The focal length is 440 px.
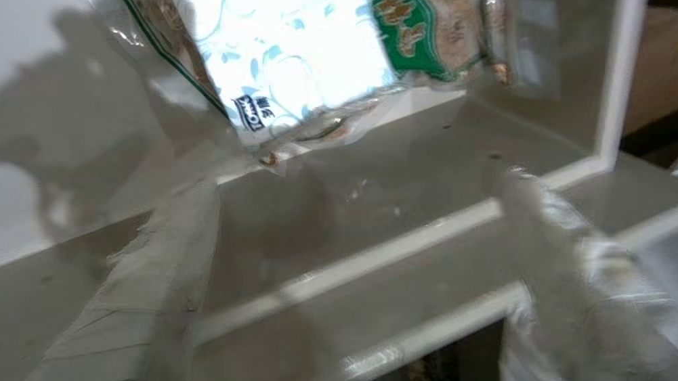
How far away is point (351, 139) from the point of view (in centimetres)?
38.2

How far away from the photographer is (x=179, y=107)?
1.096ft

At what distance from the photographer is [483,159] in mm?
325

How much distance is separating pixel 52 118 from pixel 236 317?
203 mm

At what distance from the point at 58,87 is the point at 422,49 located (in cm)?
26.2

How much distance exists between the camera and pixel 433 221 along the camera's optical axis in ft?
0.915

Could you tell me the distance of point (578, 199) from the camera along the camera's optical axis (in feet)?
0.941

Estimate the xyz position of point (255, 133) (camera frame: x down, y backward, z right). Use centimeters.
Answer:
(-3.3, -25.1, -4.8)

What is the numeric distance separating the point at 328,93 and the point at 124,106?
0.541 ft

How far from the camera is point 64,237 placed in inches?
13.10

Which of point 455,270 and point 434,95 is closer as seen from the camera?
point 455,270

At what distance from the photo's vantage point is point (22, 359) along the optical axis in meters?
0.239

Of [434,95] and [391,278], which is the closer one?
[391,278]

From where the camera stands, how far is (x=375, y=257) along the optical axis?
267 mm

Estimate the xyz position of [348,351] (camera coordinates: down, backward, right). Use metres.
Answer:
(0.084, -0.223, 0.005)

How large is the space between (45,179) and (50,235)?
0.148 feet

